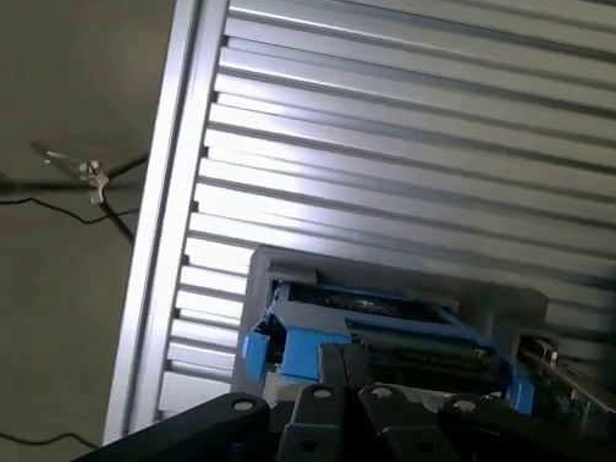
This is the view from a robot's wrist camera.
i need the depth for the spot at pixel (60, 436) 49.3 inches
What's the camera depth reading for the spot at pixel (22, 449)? 49.6 inches
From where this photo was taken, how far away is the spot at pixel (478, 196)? 13.8 inches
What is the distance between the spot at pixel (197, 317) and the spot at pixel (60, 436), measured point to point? 45.7 inches
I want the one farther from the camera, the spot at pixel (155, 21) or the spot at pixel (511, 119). The spot at pixel (155, 21)
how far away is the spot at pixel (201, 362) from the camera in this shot 14.1 inches
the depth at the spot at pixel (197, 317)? 14.1 inches
